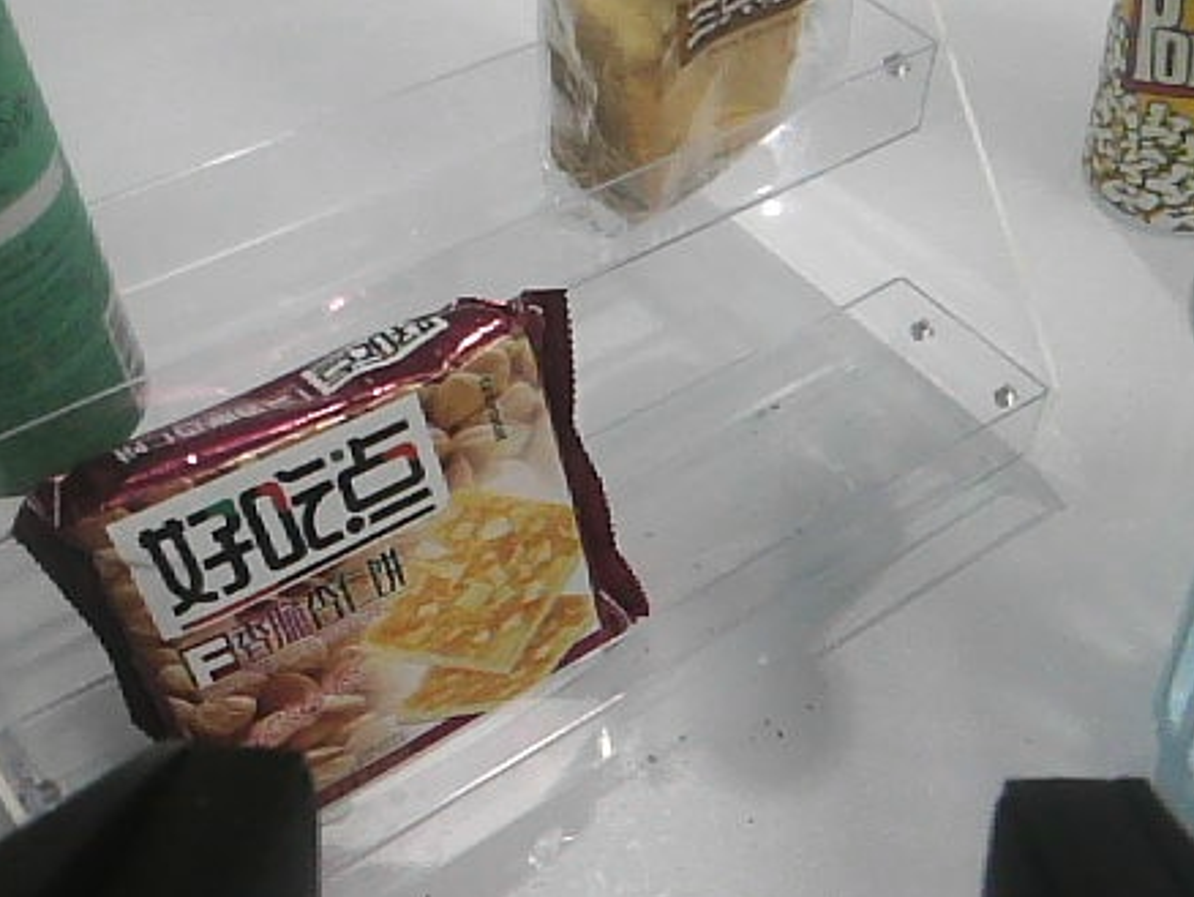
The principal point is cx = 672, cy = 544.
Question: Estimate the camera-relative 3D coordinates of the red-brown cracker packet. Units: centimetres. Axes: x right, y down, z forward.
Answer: [-8.4, 0.5, 34.4]

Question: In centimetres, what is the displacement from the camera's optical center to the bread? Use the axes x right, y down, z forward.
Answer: [0.1, -13.7, 37.5]

